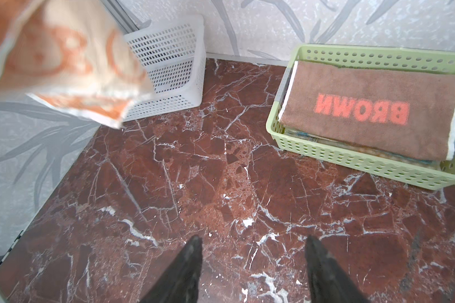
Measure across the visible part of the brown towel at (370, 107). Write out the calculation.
True span ~ 13.2 cm
Endpoints: (367, 146), (374, 69)
Apparent span = sqrt((374 - 367)**2 + (146 - 69)**2) = 77 px
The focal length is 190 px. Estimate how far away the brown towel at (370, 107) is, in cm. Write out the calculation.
Distance = focal length * true span / apparent span = 190 * 13.2 / 77 = 32.6 cm
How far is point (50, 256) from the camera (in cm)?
43.9
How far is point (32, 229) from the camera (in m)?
0.49
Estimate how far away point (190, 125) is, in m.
0.50
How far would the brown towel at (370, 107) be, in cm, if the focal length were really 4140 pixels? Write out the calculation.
Distance = focal length * true span / apparent span = 4140 * 13.2 / 77 = 709.7 cm
